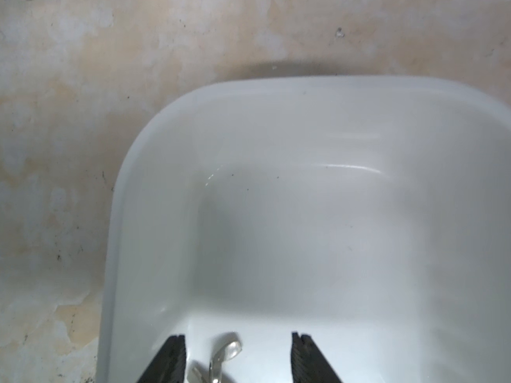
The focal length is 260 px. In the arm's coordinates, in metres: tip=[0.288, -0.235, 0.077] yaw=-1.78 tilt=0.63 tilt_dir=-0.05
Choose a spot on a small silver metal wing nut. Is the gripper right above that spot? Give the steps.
Small silver metal wing nut: at (216, 378)
Where the gripper would land: (258, 306)
Gap right in the image ≈ -0.026 m
Gap up in the image ≈ -0.038 m
Image right, in the arm's axes = (cos(yaw), sin(yaw)) = (cos(-1.78), sin(-1.78)) = (-0.208, -0.978)
Image up, in the arm's axes = (-sin(yaw), cos(yaw)) = (0.978, -0.208)
Move = gap right × image right + gap up × image up = -0.026 × (-0.208, -0.978) + (-0.038) × (0.978, -0.208) = (-0.032, 0.033) m
Target = tip + move = (0.288, -0.235) + (-0.032, 0.033) = (0.256, -0.202) m
Distance to move = √((-0.032)² + 0.033²) = 0.046 m
Lined up (within 0.02 m)? 0.046 ≥ 0.02, so no
